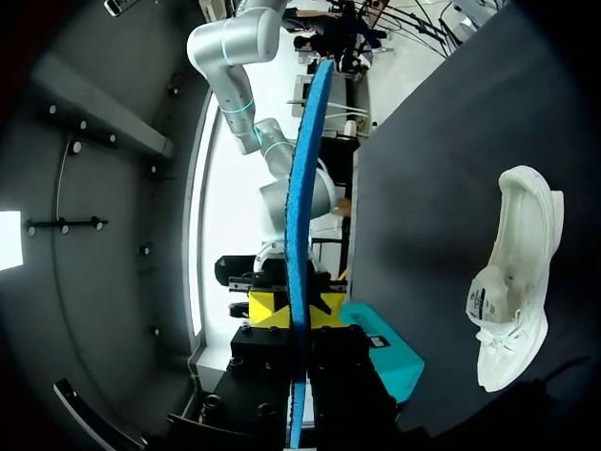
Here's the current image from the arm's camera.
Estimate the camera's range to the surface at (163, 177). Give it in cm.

273.8 cm.

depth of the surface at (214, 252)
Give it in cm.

315.1 cm.

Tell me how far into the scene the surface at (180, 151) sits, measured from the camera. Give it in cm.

277.1 cm.

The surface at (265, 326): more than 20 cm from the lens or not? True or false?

False.

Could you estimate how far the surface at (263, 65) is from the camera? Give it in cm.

307.6 cm.

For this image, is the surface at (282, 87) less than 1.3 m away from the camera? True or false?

False.

